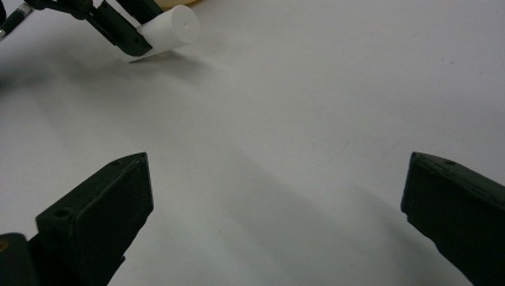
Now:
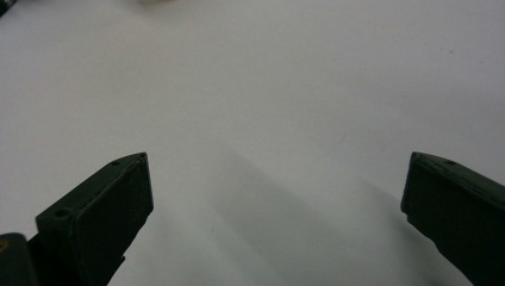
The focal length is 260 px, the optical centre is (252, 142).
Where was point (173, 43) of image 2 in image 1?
[182, 51]
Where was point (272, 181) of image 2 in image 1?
[276, 185]
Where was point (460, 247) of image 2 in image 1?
on the gripper
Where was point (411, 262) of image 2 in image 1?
[410, 265]
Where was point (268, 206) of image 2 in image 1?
[273, 209]
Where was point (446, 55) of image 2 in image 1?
[446, 65]
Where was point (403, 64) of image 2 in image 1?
[404, 74]
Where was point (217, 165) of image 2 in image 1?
[224, 169]
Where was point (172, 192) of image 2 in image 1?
[180, 194]
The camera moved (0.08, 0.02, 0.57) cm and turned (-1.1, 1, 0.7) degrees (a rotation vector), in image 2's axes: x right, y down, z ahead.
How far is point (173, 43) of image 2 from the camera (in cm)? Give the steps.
In image 1: (182, 51)
Lens distortion: small
With the camera's turn undone = (182, 51) rotated by (1.1, -1, -0.7) degrees = (175, 46)
Shift in y = 46 - 43 = 3 px, too small to triangulate
Depth: about 21.0 cm
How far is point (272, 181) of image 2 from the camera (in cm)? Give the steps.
In image 1: (276, 185)
Lens distortion: small
With the camera's turn undone = (276, 185) rotated by (1.1, -1, -0.7) degrees = (272, 180)
Shift in y = 180 - 181 = -1 px, too small to triangulate
Depth: about 12.6 cm
